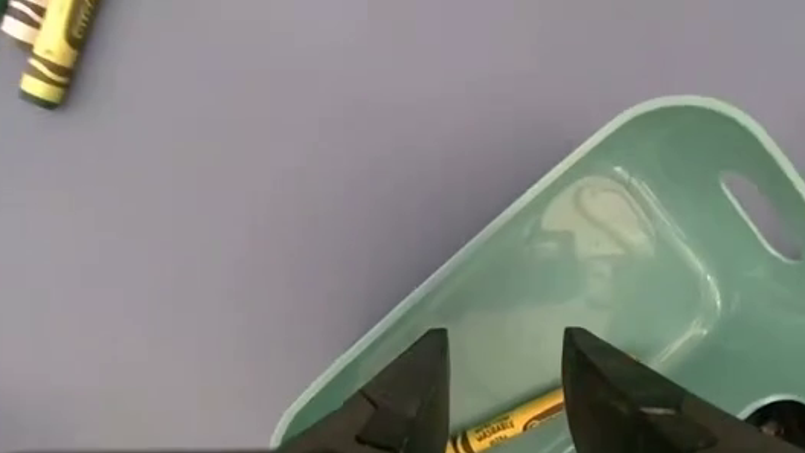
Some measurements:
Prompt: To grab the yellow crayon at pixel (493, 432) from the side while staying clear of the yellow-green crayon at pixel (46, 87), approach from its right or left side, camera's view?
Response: Right.

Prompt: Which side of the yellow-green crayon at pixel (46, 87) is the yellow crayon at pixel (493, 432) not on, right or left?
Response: Left.

